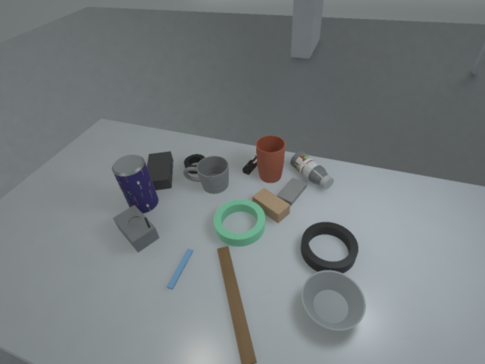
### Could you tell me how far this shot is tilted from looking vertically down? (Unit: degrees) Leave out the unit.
46

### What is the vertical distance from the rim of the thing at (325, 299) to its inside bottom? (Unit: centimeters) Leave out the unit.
2.7

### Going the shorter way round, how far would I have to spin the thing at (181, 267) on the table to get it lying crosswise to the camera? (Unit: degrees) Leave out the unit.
71

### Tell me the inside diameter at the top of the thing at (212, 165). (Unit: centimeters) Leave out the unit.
6.9

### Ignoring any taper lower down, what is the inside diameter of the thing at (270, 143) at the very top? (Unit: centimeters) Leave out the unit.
6.1

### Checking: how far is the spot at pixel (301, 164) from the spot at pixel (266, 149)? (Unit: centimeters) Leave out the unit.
9.0

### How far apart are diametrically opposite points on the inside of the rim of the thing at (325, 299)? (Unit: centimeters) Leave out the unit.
9.4

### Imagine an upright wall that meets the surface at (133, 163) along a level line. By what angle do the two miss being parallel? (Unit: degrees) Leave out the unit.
90

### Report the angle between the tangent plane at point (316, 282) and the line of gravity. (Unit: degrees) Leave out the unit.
35

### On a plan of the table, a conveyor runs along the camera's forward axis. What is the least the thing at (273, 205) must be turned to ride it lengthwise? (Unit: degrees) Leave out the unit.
40

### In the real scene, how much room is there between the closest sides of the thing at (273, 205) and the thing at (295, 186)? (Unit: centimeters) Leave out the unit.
1.2

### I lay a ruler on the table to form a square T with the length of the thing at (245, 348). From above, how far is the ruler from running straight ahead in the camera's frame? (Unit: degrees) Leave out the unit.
77

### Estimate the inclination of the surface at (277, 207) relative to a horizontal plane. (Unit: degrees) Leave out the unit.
1

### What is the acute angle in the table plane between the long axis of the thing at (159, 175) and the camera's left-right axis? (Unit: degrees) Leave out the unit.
83

